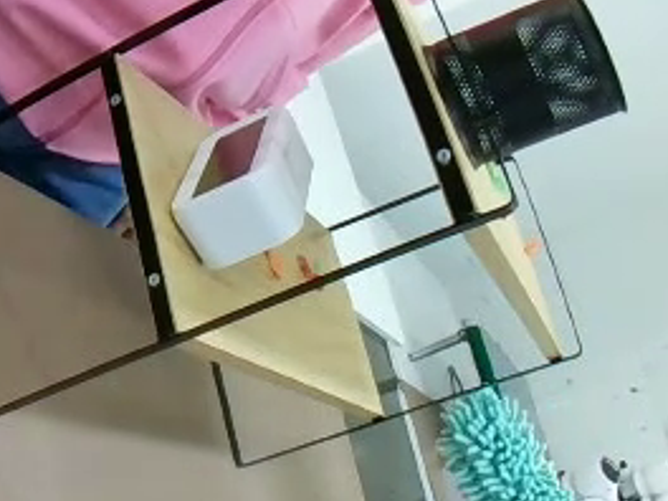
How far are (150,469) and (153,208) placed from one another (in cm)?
28.9

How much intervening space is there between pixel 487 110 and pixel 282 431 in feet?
2.06

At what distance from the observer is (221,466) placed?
2.807ft

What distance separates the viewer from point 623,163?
361.4cm

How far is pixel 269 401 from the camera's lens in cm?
104.9

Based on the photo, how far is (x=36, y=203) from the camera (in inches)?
28.40

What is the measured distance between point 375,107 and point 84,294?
7.627 feet

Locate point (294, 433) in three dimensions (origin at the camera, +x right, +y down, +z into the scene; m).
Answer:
(-0.046, 0.221, 1.089)

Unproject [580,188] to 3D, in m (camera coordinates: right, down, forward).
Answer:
(1.016, -0.276, 3.691)

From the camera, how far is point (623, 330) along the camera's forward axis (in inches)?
144.14

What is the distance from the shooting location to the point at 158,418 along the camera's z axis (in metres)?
0.77

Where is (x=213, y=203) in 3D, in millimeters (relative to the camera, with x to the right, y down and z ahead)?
(-72, -29, 549)

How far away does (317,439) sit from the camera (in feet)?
3.69

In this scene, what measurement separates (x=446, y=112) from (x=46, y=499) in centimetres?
35.2

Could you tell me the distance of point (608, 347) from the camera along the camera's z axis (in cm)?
365.4

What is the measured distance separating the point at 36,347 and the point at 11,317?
1.24 inches

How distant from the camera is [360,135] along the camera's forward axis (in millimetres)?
3050

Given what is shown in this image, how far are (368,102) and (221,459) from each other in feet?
7.27
